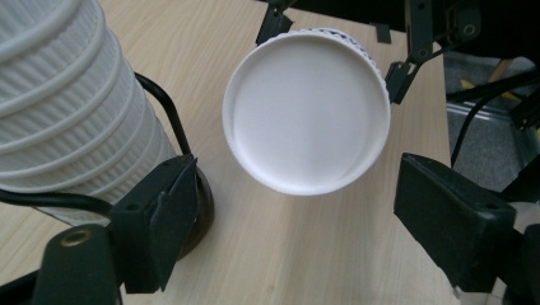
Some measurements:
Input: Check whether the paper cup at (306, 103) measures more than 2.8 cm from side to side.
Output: yep
